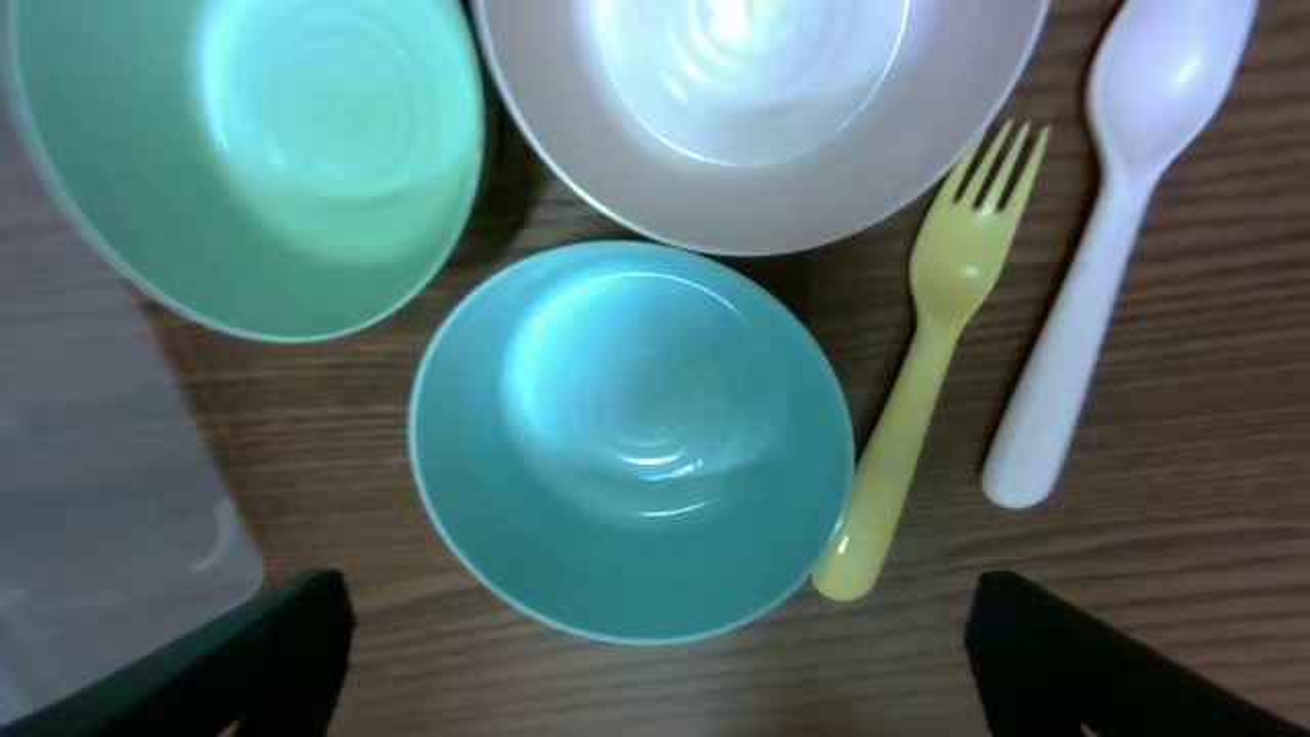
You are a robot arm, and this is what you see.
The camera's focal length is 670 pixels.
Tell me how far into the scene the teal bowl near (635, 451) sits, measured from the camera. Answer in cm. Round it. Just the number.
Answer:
23
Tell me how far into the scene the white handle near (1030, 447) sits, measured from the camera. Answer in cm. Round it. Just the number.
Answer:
20
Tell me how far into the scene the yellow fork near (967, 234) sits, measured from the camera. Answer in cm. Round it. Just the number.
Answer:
19
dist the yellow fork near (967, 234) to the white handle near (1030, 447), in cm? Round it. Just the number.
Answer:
7
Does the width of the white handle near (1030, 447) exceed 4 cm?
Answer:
no
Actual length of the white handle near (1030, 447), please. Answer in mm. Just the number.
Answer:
102
